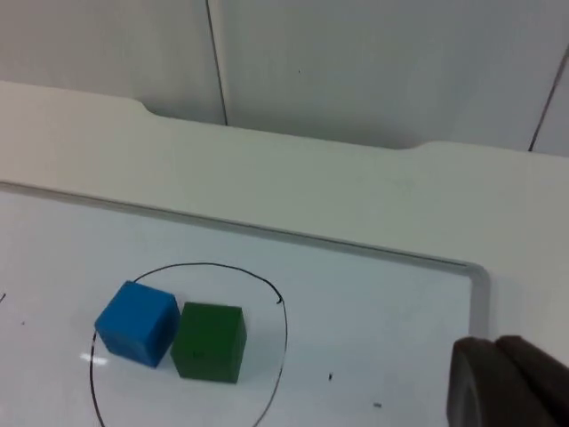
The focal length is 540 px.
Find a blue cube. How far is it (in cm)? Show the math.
Position in the image: (137, 325)
Edge pixels: (125, 356), (149, 288)
Apparent size = √((149 - 125)² + (356 - 288)²) = 72 px
True size ≈ 6.3 cm
Distance = focal length · true size / apparent size = 540 · 6.3 / 72 = 47.2 cm
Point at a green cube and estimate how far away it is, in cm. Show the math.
Position in the image: (208, 346)
Edge pixels: (204, 379), (212, 304)
Apparent size = √((212 - 204)² + (379 - 304)²) = 75 px
True size ≈ 6.3 cm
Distance = focal length · true size / apparent size = 540 · 6.3 / 75 = 45.4 cm
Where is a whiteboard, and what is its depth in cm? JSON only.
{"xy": [376, 324], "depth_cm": 49.9}
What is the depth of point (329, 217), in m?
0.596
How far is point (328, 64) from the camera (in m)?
0.646
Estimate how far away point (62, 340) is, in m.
0.501
